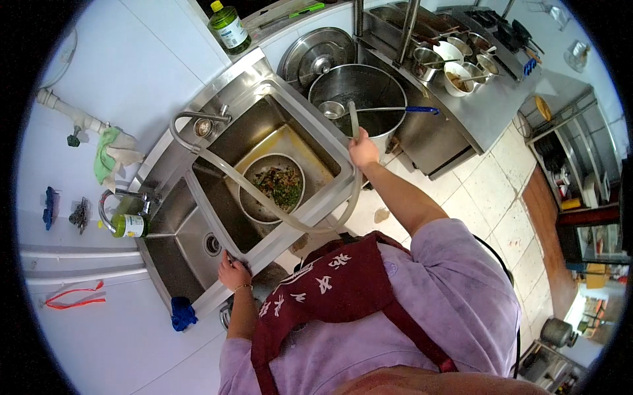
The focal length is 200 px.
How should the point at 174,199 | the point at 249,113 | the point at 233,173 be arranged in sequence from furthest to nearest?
the point at 174,199
the point at 249,113
the point at 233,173

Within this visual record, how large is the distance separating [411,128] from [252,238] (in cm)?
103.8

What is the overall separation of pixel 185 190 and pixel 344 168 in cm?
73.1

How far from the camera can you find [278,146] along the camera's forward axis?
860 millimetres

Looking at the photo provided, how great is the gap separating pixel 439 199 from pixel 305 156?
1116mm

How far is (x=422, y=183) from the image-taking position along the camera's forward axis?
4.718 feet

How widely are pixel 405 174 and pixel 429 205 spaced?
1189 millimetres

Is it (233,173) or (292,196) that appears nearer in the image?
(233,173)

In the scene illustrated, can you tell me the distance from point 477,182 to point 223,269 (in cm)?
186.4

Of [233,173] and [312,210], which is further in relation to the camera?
[312,210]

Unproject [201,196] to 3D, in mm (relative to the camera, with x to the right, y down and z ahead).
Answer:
(-433, -33, 603)

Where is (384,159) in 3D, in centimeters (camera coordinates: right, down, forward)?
(43.1, -35.1, 146.7)

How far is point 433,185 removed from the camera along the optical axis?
56.13 inches

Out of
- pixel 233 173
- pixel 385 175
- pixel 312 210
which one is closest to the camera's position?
pixel 385 175

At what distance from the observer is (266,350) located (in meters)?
0.205

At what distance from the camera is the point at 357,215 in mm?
1501

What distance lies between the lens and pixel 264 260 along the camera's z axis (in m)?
0.575

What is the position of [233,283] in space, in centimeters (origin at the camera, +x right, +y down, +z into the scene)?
(-28.8, 23.5, 54.0)

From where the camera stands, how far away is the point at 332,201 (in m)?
0.573

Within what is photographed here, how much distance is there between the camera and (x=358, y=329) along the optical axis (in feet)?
0.641

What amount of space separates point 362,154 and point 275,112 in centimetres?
47.5

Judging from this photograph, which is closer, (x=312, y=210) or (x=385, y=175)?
(x=385, y=175)

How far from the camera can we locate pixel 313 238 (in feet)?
4.745
